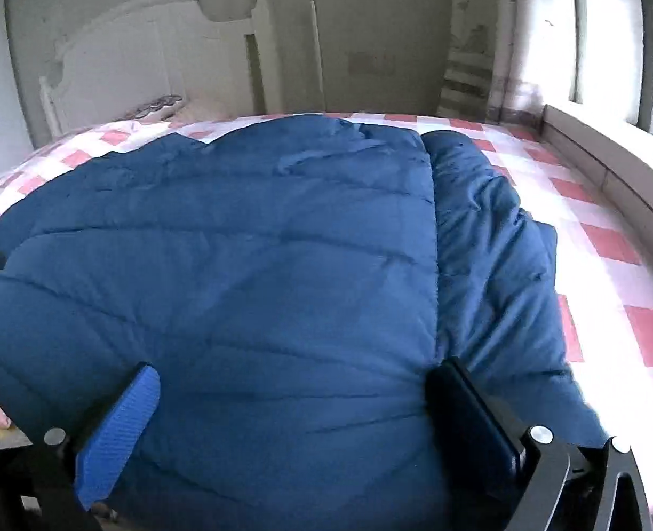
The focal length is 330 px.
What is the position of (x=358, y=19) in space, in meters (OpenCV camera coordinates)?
(0.134, -0.871, 0.930)

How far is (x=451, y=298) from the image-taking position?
0.12 m

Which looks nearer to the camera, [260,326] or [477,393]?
[477,393]

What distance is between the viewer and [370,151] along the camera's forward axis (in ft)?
0.69

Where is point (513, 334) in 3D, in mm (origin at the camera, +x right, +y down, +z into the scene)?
(72, 25, 109)

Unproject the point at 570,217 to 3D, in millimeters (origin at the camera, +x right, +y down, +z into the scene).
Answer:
(231, -47, 247)

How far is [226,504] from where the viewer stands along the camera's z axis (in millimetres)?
71

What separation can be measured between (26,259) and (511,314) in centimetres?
28.0

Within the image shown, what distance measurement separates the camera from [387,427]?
0.09m

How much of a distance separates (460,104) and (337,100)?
50.7 centimetres

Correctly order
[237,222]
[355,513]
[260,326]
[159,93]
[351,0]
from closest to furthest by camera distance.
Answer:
[355,513], [260,326], [237,222], [351,0], [159,93]

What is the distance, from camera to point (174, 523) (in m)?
0.07

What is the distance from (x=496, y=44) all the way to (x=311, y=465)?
64.6cm

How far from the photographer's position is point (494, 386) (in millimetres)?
98

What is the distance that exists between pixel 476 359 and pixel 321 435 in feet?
0.19

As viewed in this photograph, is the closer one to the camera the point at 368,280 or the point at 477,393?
the point at 477,393

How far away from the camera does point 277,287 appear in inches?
4.99

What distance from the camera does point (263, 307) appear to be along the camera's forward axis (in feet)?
0.39

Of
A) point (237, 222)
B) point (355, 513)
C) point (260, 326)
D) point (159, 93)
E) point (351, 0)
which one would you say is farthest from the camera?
point (159, 93)

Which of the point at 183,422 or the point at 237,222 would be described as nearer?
the point at 183,422

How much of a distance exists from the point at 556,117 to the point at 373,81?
806 mm

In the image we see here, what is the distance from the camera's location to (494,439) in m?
0.07

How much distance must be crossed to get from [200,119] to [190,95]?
249 millimetres
